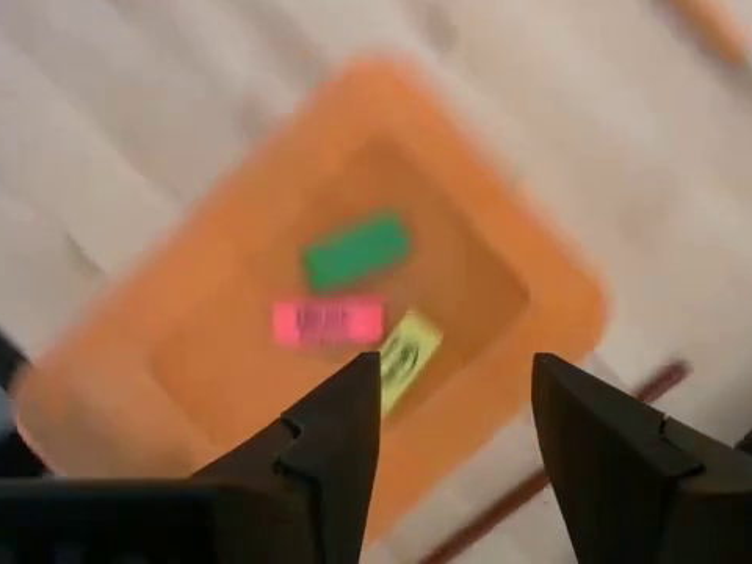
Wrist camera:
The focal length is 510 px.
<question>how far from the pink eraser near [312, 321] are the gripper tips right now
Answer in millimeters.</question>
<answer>The pink eraser near [312, 321] is 132 mm away.</answer>
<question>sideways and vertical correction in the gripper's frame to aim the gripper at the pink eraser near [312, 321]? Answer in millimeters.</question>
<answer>The sideways and vertical offset from the gripper's axis to the pink eraser near [312, 321] is 56 mm left and 40 mm down.</answer>
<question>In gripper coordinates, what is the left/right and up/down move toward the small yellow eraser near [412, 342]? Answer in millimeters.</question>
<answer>It's 11 mm left and 47 mm down in the gripper's frame.</answer>
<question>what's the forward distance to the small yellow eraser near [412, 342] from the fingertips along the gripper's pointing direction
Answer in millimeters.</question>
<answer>107 mm from the fingertips.</answer>
